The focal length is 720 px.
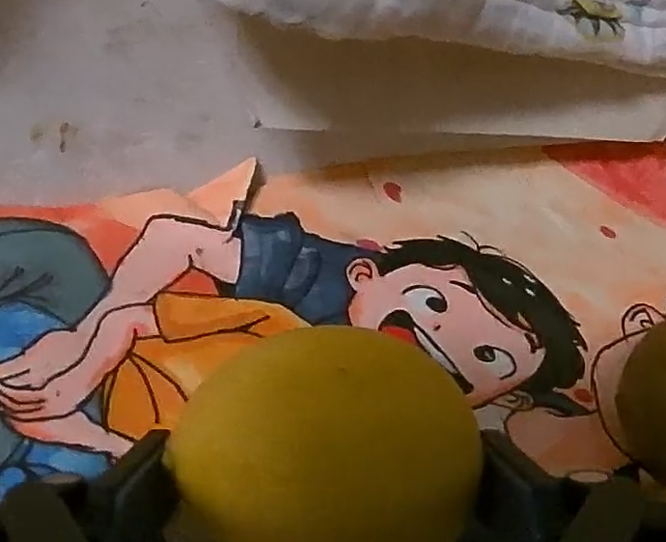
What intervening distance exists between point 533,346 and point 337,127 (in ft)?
0.31

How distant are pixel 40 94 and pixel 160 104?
0.129 feet

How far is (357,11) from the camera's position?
0.487 ft

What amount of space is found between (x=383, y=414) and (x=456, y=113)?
137 millimetres

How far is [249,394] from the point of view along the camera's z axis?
0.13m

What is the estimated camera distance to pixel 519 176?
28.6 cm

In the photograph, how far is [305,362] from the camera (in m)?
0.14

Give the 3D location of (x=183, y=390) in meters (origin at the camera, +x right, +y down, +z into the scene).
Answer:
(-0.040, 0.032, 0.187)

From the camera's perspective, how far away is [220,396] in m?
0.14

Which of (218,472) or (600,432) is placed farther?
(600,432)

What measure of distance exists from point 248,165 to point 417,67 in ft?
0.23

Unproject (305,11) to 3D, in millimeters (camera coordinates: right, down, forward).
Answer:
(-6, -54, 142)

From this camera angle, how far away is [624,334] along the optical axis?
0.791 ft

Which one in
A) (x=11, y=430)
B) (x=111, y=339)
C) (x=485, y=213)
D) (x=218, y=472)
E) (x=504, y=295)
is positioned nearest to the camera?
(x=218, y=472)

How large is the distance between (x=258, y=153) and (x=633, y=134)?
16.1 centimetres

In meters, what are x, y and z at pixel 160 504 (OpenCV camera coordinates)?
(-0.033, 0.045, 0.130)

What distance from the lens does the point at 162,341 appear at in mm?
199

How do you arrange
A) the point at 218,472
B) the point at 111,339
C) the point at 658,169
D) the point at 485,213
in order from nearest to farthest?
1. the point at 218,472
2. the point at 111,339
3. the point at 485,213
4. the point at 658,169

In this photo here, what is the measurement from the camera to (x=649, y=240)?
0.29 meters

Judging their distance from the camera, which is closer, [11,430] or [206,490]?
[206,490]

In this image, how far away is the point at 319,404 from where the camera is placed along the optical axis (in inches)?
5.13

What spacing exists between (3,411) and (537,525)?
129 millimetres

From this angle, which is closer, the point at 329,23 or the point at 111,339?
the point at 329,23
